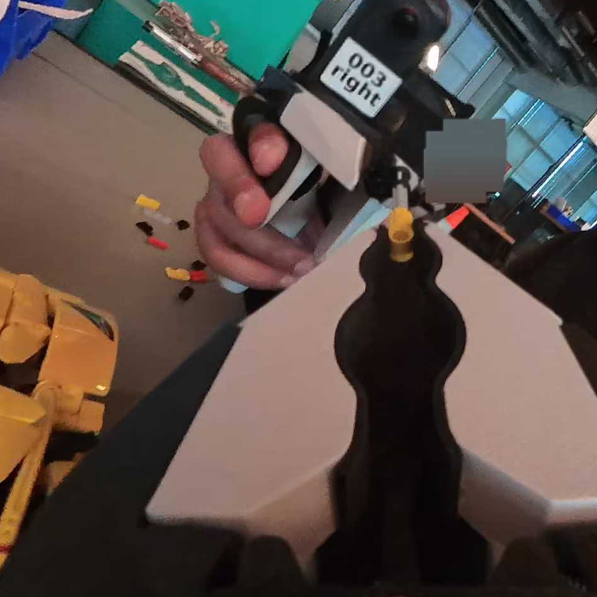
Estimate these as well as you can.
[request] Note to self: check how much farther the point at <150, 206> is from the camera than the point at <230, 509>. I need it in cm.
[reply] 39.6
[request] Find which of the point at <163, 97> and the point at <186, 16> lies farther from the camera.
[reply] point at <186, 16>
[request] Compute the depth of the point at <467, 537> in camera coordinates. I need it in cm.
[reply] 28.8
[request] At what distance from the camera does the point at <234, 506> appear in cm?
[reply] 6.9
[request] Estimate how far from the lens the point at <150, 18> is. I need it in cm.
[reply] 111.4
